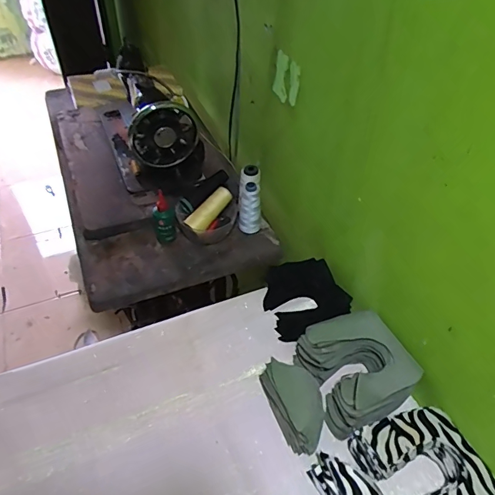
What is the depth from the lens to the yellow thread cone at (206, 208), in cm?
87.3
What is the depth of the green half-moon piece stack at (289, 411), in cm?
61.0
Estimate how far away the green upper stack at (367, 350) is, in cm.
65.7
